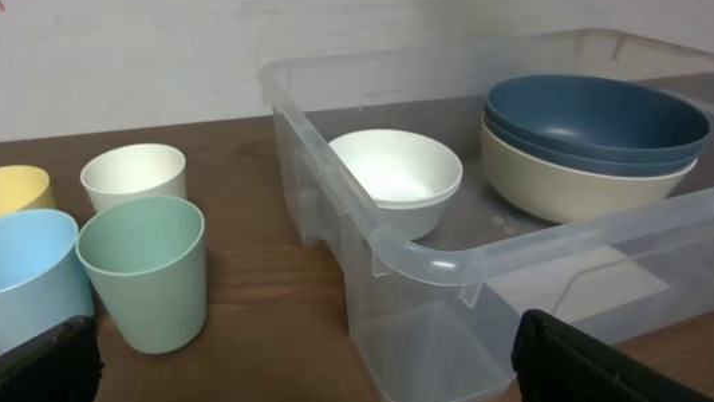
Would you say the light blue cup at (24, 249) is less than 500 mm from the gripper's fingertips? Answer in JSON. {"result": true}
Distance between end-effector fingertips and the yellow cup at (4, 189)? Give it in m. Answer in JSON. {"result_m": 0.334}
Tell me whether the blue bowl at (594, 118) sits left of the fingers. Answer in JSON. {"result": false}
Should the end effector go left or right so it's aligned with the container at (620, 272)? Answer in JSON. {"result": "right"}
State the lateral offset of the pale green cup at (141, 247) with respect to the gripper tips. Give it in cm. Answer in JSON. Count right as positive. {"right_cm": -11.1}
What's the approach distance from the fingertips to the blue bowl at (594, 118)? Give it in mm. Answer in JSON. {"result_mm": 338}
